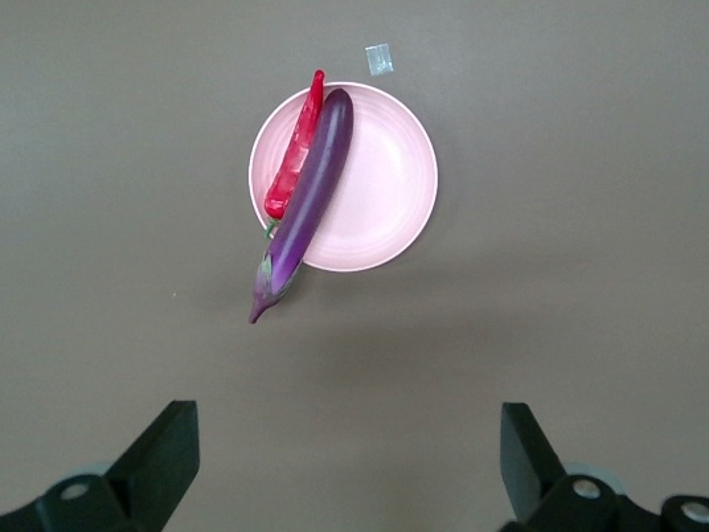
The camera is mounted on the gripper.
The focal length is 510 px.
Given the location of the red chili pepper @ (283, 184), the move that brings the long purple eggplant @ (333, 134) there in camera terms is 5.4 cm left, 4.8 cm down and 2.3 cm forward.
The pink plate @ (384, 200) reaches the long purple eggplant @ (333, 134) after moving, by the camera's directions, 5.0 cm left, 6.4 cm up and 4.1 cm back.
